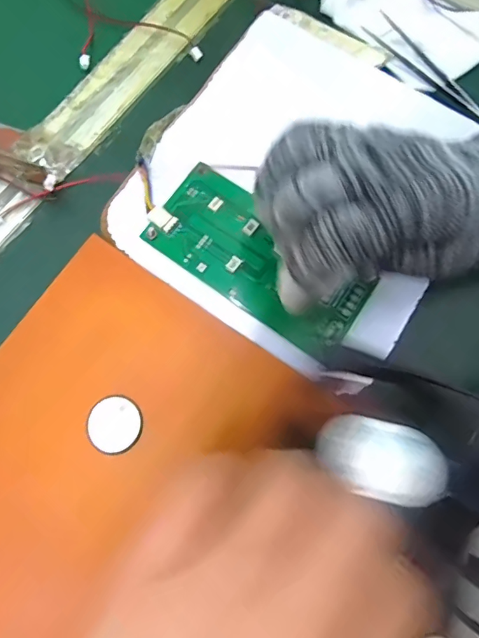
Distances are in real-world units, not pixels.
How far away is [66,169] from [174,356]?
0.501 ft

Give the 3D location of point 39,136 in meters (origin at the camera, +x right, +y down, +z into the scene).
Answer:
(-0.141, -0.129, 0.308)

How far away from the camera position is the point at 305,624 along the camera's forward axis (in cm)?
13.0

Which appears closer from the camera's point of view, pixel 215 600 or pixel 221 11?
pixel 215 600

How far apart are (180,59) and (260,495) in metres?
0.316

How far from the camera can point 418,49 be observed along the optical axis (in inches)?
13.15

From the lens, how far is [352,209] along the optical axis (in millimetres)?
196

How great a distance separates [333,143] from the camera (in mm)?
207

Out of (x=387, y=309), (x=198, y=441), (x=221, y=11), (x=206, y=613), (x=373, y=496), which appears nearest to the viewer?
(x=206, y=613)

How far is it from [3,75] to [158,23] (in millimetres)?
262

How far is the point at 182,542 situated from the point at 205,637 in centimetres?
2.2

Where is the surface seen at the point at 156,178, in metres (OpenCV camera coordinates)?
(-0.054, -0.091, 0.292)

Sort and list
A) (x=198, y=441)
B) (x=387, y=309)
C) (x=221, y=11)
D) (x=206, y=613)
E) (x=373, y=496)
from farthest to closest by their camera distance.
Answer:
(x=221, y=11) → (x=387, y=309) → (x=198, y=441) → (x=373, y=496) → (x=206, y=613)

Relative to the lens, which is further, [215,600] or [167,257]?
[167,257]

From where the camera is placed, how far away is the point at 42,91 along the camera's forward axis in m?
0.505

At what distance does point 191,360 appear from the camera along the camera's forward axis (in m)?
0.279

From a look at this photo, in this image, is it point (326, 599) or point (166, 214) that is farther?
point (166, 214)

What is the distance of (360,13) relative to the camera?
0.338 meters

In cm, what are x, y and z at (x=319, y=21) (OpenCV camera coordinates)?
(6.0, -22.8, 34.2)

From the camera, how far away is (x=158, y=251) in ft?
0.942

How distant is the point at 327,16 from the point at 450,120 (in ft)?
0.407

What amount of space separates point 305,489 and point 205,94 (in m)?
0.268

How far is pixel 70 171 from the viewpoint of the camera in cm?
31.1
